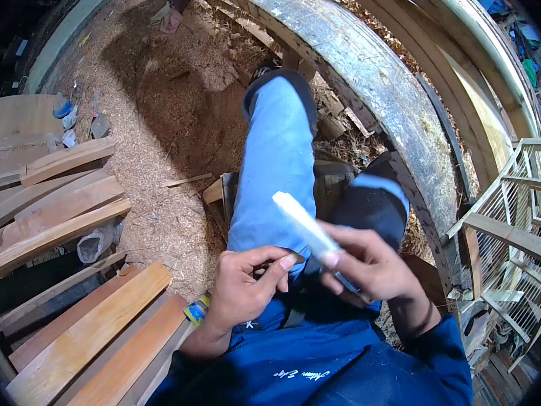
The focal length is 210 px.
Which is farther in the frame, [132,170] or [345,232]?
[132,170]

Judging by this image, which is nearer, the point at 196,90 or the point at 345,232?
the point at 345,232

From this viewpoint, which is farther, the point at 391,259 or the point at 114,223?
the point at 114,223

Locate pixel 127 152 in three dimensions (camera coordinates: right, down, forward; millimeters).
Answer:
(-724, -262, 853)

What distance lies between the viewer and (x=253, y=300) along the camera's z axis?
0.685 feet

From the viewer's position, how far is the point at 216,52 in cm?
76.9

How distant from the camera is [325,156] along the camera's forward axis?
769 mm

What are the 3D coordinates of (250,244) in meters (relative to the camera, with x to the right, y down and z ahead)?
(-0.033, 0.068, 0.336)

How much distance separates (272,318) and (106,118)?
1334 mm

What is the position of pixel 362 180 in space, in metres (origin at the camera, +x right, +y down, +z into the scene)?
(0.238, -0.057, 0.498)

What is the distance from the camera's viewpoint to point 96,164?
864mm

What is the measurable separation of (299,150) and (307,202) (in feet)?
0.303

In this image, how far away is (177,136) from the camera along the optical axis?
0.838m

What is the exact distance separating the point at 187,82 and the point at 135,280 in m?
0.938

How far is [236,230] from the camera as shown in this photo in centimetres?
35.2

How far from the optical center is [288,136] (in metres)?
0.315

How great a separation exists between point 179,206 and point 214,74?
63.5 centimetres

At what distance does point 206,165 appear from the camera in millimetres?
864

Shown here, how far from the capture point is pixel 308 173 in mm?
343

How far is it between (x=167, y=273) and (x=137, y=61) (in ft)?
4.125

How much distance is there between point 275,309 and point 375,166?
0.430 metres
